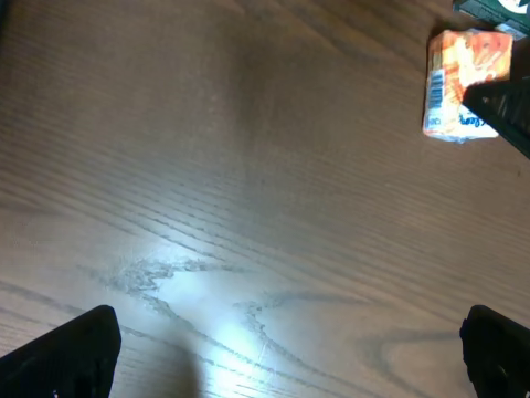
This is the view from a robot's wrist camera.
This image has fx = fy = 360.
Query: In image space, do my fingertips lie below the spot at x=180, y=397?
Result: No.
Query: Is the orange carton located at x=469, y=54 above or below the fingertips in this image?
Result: In the image, the orange carton located at x=469, y=54 is above the fingertips.
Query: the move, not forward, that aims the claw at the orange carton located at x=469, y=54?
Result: About 13.1 cm to the right and 5.3 cm up.
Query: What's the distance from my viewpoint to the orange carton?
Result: It's 25.4 cm away.
